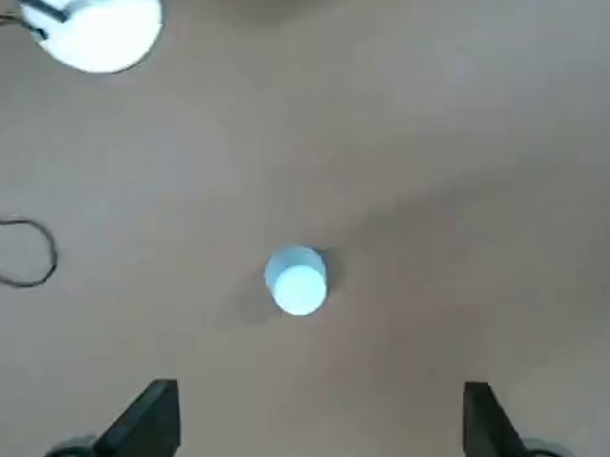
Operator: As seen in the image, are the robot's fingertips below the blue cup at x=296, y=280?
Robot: yes
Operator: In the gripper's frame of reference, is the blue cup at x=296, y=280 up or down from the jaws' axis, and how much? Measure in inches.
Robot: down: 2.0 inches
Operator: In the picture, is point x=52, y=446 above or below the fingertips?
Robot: below
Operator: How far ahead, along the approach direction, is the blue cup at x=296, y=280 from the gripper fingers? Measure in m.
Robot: approximately 0.375 meters
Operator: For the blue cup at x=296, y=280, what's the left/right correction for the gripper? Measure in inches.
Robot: left: 2.2 inches
